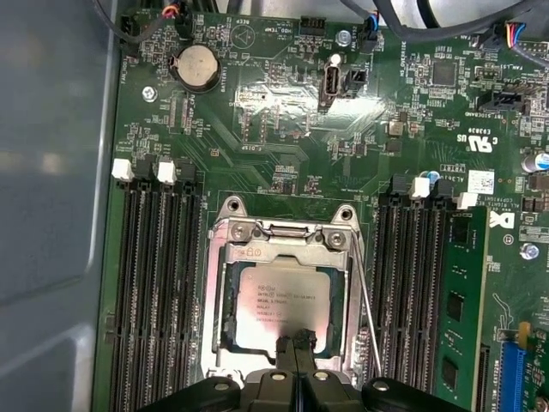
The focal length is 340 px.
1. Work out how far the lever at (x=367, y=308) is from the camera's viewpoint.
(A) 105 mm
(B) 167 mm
B
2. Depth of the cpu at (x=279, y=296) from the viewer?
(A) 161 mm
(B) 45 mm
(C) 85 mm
A
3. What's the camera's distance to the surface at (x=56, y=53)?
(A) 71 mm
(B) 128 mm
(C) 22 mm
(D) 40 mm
B
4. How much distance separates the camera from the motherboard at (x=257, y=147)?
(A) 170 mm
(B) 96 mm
A
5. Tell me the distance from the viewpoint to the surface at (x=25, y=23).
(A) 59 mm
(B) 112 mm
B
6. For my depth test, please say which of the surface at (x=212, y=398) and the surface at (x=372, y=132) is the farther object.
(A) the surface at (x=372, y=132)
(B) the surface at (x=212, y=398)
A
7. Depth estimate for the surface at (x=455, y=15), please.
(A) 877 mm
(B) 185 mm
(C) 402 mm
B
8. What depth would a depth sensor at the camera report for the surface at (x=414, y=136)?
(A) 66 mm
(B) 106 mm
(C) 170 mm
C
